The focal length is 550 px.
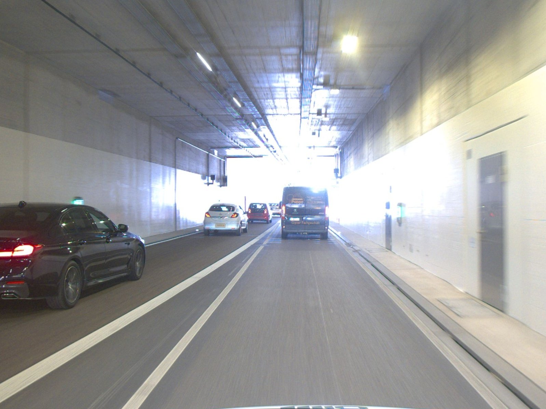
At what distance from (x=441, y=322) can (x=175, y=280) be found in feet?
18.9

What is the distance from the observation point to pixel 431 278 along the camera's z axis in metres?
11.2

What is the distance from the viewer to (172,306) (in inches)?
331

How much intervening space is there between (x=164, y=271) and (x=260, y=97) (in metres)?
8.63

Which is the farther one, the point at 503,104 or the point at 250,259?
the point at 250,259

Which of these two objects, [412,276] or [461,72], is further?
[412,276]

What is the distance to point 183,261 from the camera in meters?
14.5

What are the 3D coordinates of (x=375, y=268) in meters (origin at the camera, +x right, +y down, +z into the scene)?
(2.47, 1.48, 13.25)

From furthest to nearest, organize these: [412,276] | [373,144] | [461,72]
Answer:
1. [373,144]
2. [412,276]
3. [461,72]

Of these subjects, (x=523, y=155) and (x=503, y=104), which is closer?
(x=523, y=155)

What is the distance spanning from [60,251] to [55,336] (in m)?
1.31

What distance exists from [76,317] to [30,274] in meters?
1.08

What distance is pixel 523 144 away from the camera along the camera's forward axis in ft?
23.3

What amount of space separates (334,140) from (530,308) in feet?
88.6

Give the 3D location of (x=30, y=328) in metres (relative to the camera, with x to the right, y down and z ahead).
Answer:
(-3.04, 1.47, 7.03)

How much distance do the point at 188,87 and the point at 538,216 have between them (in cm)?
1300

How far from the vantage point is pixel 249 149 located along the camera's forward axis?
38.9m

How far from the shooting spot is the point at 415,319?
753 cm

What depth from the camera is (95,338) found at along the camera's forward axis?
6461 millimetres

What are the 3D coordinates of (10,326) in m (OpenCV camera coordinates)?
(-3.29, 1.46, 7.06)

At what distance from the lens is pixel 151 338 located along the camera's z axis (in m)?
6.58

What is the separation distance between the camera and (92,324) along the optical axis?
7.26m

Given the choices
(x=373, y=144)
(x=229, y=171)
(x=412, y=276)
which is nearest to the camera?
(x=412, y=276)
